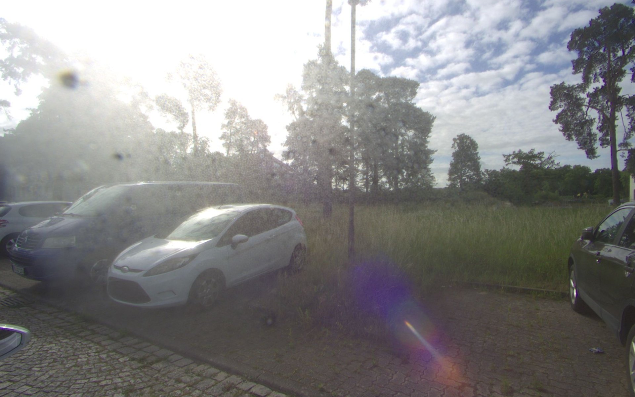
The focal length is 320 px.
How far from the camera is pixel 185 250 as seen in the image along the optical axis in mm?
4623

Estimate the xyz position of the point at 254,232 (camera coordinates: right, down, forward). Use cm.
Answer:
(-121, 52, 625)

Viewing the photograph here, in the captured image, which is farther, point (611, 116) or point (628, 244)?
point (611, 116)

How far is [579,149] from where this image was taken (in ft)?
123

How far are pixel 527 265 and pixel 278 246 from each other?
474 cm

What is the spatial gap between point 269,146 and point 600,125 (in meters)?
49.0

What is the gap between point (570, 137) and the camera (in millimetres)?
37485

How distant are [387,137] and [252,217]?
139ft

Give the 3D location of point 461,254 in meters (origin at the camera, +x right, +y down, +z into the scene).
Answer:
(3.17, 1.07, 7.16)

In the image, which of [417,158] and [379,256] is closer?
[379,256]

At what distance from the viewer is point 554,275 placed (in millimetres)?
5836

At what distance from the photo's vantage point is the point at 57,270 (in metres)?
5.27

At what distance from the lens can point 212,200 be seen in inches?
317

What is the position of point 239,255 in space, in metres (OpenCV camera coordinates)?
(-1.27, 0.79, 5.25)

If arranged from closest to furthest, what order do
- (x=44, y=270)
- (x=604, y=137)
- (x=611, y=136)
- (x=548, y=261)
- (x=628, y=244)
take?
1. (x=628, y=244)
2. (x=44, y=270)
3. (x=548, y=261)
4. (x=611, y=136)
5. (x=604, y=137)

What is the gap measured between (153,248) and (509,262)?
637 cm

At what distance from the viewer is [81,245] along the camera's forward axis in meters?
5.50

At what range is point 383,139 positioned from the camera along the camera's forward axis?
52132mm

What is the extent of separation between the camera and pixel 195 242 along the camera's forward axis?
4.93 meters

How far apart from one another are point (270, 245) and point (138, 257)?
7.09 ft

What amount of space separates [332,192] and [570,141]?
35.2 meters

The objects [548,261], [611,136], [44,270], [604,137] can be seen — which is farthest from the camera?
[604,137]

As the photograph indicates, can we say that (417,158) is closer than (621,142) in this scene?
No
